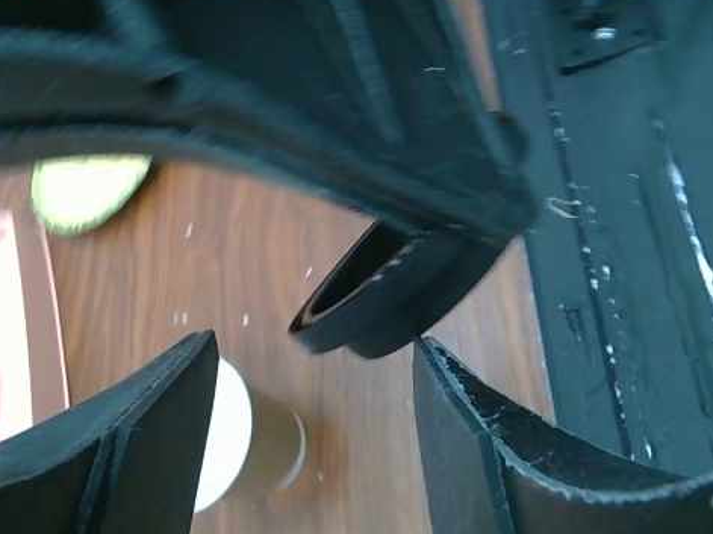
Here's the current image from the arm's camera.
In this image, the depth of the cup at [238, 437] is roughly 13.0in.
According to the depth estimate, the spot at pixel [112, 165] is 23.8in from the camera.
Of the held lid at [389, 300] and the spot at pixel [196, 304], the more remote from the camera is the spot at pixel [196, 304].
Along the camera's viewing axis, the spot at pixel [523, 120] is 17.1in out.
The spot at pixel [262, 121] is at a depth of 4.4in.
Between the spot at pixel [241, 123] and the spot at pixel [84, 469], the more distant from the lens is the spot at pixel [241, 123].
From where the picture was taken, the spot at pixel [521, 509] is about 2.6in away.
